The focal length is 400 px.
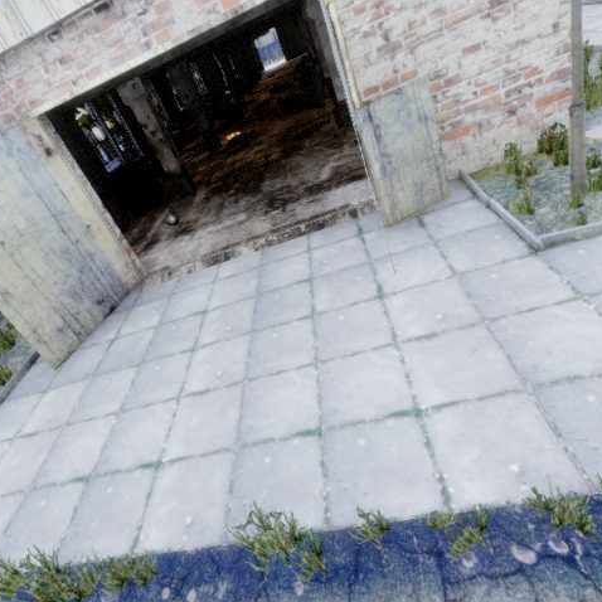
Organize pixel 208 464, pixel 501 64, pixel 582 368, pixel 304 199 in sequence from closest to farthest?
pixel 582 368 → pixel 208 464 → pixel 501 64 → pixel 304 199

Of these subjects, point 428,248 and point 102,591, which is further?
point 428,248

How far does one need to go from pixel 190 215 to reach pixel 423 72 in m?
7.40

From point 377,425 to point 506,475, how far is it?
3.80 feet

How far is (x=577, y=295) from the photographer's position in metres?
4.71

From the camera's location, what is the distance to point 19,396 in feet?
23.1

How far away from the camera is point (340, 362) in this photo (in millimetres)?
5075

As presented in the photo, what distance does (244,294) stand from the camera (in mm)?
7179

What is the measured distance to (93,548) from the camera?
412 centimetres

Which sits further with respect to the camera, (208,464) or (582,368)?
(208,464)

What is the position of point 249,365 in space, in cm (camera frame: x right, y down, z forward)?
(-72, 89, 558)

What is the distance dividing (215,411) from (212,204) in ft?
26.9

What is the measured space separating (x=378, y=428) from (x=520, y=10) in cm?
674

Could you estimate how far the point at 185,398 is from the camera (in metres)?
5.49

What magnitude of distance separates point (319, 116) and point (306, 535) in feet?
52.2

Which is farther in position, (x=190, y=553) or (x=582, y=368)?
(x=582, y=368)

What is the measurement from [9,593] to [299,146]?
13.0 metres

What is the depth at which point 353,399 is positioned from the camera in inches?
180

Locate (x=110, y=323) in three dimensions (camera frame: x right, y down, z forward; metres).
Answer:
(-4.01, 0.45, 8.14)

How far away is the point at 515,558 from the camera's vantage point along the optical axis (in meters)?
3.05

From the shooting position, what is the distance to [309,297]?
6.40 metres

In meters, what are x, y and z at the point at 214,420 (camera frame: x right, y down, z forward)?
(-1.09, 1.47, 5.00)

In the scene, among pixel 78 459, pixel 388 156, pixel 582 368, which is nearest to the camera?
pixel 582 368
